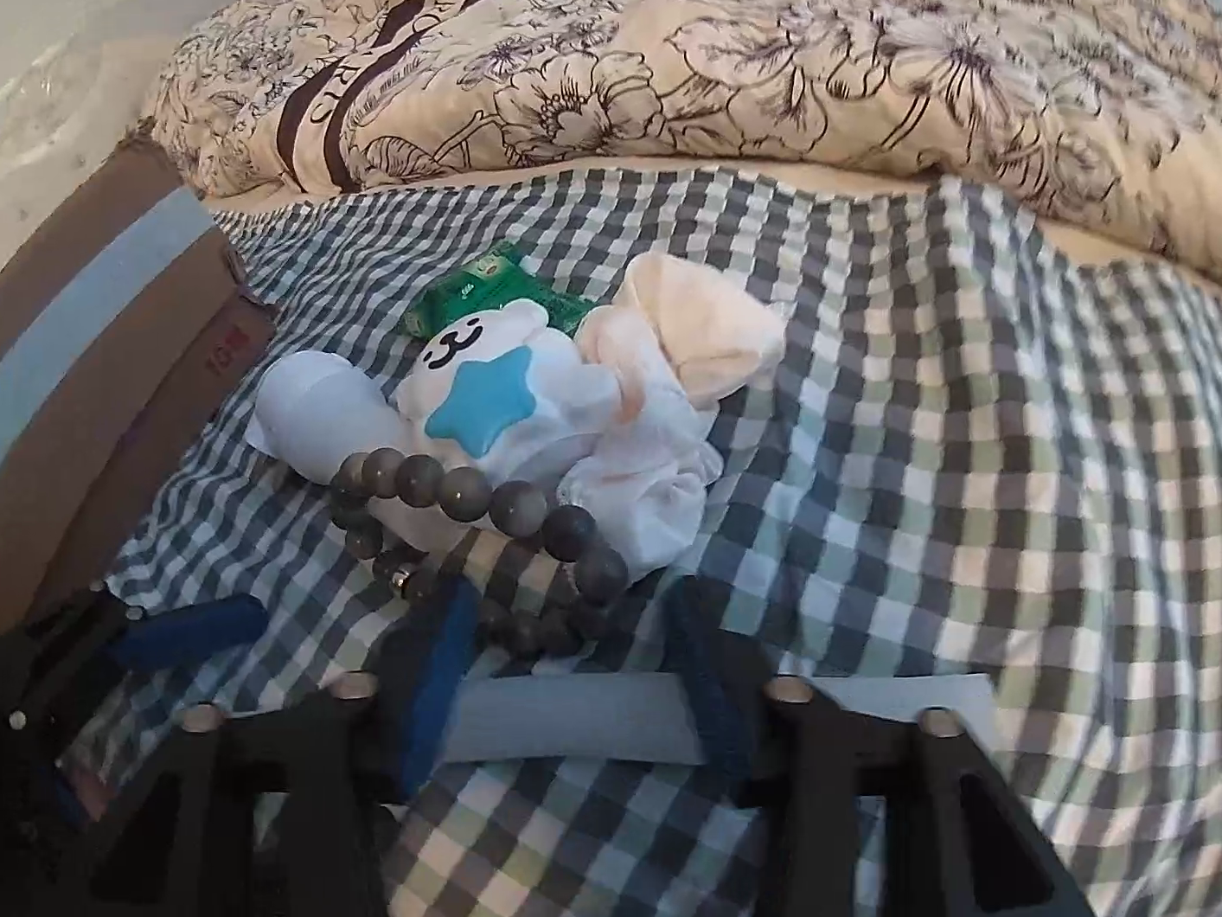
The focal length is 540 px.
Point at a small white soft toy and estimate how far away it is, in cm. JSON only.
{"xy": [502, 395], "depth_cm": 11.7}
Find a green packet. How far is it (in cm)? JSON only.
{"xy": [492, 278], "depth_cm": 18.0}
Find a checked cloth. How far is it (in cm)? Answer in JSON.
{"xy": [996, 462], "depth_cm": 10.8}
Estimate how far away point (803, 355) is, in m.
0.154
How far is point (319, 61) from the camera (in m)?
0.444
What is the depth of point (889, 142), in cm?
18.2
